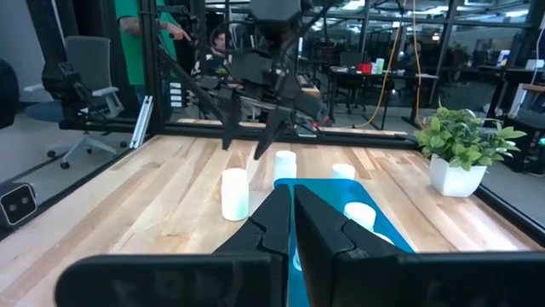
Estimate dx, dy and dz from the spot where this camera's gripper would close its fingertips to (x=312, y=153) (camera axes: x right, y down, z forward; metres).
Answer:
(0.092, -0.016, 0.592)

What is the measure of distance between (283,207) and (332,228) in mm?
18

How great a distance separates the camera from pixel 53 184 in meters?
2.171

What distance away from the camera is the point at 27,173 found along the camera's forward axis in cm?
232.7

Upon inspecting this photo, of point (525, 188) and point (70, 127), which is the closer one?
point (70, 127)

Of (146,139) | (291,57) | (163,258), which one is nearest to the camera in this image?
(163,258)

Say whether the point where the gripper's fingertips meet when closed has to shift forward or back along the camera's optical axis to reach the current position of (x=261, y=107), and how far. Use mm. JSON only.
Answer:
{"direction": "forward", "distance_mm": 291}

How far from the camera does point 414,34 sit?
4.000 m

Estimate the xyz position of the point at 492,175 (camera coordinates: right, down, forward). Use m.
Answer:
(2.332, 0.235, 2.902)

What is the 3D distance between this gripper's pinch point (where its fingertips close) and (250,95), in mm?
305

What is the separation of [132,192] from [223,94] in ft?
0.789

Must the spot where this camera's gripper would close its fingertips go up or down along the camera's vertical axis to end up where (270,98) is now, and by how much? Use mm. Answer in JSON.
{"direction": "up", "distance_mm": 95}

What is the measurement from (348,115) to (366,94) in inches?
16.35

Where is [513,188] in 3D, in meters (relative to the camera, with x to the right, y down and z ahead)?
(2.295, 0.342, 2.612)

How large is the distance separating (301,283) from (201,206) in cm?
21.3

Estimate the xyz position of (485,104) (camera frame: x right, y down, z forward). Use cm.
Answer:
(305.1, -69.1, 391.7)

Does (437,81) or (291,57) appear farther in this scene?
(437,81)

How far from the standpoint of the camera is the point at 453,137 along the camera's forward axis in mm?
477

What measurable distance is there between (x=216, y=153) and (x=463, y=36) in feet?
15.495

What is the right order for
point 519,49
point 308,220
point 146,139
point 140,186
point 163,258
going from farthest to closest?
point 519,49 → point 146,139 → point 140,186 → point 308,220 → point 163,258

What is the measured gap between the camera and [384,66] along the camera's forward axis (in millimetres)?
4111

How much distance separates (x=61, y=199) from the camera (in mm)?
438

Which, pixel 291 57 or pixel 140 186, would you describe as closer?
pixel 291 57

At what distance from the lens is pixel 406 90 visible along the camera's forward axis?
4.291 metres

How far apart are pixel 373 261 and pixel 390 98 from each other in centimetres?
475.0

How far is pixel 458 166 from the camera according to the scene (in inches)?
18.71

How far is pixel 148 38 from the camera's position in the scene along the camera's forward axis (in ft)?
2.243
